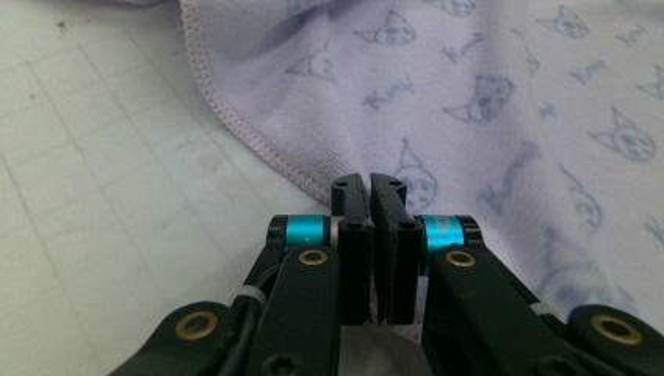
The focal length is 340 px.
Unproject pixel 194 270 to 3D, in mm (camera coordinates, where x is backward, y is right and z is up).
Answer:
(-101, -41, -25)

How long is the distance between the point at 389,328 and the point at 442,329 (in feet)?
0.06

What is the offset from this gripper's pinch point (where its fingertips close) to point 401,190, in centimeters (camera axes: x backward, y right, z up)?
(1.9, 0.9, 0.6)

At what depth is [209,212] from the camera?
0.363 feet

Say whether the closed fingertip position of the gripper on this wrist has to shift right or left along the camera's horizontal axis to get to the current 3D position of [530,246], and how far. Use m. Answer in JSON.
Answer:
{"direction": "right", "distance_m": 0.048}

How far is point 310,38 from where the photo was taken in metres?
0.14

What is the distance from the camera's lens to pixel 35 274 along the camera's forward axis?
95 mm

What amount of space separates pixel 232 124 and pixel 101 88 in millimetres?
59

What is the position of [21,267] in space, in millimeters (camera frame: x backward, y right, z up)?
(-95, -88, -23)

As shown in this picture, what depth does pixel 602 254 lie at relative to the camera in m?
0.10

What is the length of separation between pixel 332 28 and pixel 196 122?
0.250 ft

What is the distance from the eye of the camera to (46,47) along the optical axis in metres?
0.14

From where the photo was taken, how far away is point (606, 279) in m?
0.10

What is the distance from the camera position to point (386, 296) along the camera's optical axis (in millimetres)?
80

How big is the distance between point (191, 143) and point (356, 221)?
0.250 feet

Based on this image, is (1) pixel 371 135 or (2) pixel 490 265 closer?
(2) pixel 490 265

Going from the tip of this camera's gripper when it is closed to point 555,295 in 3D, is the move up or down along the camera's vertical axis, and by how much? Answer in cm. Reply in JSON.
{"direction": "down", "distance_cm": 2.3}

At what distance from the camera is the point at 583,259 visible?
96mm

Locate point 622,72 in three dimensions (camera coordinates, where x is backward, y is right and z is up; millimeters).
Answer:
(-173, 150, 59)

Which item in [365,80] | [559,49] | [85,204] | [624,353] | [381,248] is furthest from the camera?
[559,49]

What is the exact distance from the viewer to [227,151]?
12.4cm

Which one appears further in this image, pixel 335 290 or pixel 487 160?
pixel 487 160

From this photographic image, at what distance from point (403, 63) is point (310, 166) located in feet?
0.27

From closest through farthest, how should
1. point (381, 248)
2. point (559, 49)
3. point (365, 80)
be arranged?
point (381, 248) < point (365, 80) < point (559, 49)

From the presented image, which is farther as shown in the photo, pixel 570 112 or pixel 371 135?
pixel 570 112

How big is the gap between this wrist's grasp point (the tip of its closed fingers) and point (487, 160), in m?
0.05

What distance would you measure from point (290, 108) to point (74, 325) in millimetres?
89
